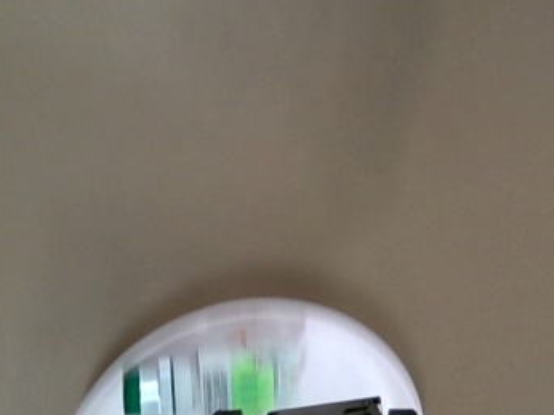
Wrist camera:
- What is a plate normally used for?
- A plate is normally used for holding or serving food.
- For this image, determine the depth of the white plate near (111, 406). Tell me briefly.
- 0.301 meters from the camera.
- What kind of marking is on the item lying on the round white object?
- It has blurry vertical stripes and bands, including dark green and bright green ones.
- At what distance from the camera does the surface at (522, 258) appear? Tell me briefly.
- About 0.338 meters from the camera.
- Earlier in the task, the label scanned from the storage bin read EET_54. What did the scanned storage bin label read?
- The storage bin label read EET_54.
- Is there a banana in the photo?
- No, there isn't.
